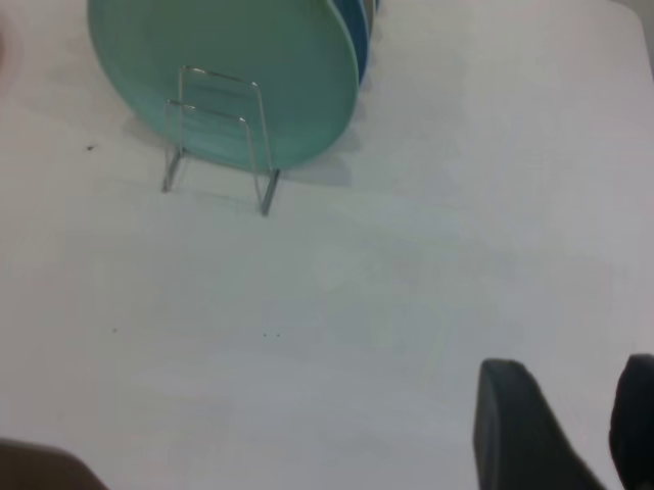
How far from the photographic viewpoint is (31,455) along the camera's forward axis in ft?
1.312

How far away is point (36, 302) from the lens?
1.494ft

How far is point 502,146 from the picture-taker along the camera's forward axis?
57.3 cm

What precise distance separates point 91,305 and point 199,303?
7.7 cm

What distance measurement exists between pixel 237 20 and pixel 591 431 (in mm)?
378

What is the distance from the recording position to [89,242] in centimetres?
48.5

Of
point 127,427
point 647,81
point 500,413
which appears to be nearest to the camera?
point 500,413

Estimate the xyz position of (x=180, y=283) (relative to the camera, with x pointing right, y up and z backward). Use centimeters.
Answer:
(-10.7, -2.5, -47.2)

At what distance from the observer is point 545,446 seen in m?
0.092

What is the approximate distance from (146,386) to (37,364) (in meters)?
0.077

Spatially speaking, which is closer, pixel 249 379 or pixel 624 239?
pixel 249 379

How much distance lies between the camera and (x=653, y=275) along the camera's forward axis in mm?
512

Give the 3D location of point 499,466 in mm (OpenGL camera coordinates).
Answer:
(26, -32, -93)

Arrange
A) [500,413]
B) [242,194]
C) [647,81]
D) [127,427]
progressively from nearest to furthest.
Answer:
[500,413] < [127,427] < [242,194] < [647,81]

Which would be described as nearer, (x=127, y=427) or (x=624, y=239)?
(x=127, y=427)

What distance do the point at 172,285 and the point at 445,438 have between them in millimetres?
226

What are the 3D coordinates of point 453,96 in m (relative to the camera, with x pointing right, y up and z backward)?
(0.127, 0.148, -0.602)

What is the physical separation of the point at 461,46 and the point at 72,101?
382mm

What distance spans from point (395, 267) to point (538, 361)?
0.126m

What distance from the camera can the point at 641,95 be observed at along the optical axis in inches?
24.57

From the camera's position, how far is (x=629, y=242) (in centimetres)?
52.8

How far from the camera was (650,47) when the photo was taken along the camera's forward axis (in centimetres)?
66.4

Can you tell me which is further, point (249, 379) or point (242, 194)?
point (242, 194)
